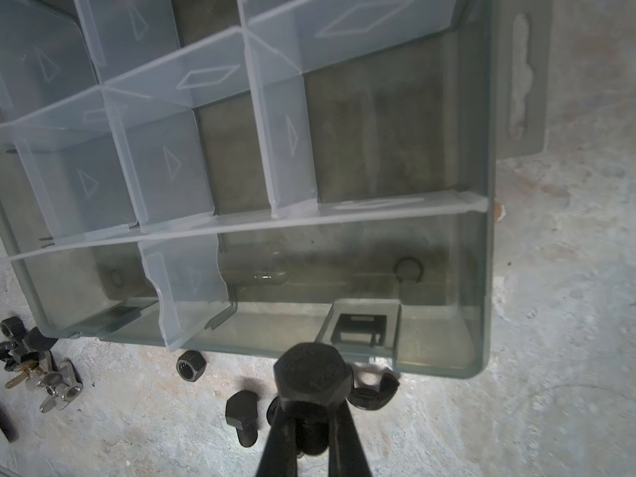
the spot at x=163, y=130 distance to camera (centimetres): 14.9
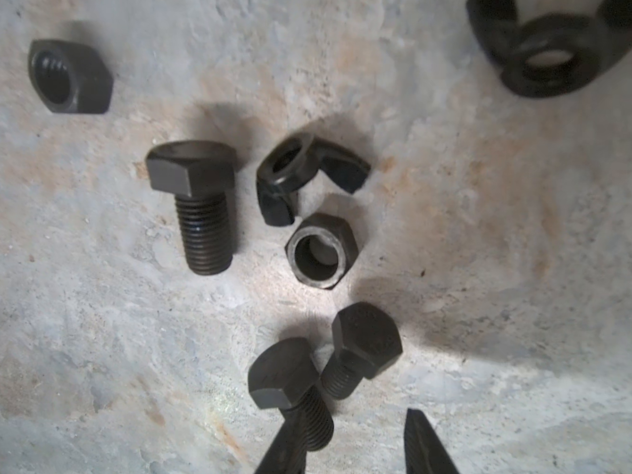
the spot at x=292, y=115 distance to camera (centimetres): 10.3
